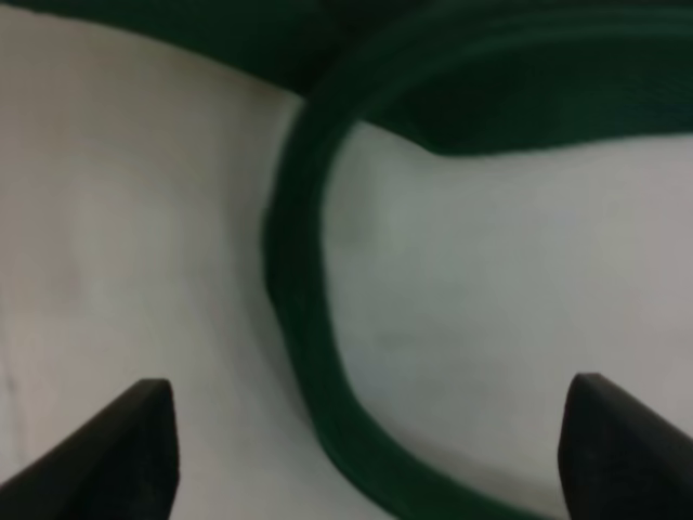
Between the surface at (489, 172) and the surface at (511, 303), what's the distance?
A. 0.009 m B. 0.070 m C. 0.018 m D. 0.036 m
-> D
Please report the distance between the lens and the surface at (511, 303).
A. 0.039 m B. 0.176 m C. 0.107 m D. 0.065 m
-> B
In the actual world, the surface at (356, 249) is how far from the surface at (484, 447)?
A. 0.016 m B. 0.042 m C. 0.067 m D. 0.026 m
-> C
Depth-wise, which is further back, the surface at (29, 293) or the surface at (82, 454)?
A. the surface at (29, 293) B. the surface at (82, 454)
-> A
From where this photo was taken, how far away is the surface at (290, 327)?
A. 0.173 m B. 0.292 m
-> A
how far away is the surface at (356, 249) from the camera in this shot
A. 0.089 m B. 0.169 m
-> B
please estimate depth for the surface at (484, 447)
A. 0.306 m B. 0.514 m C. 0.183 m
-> C
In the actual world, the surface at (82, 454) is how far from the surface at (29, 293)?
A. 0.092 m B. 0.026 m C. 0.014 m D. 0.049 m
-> A
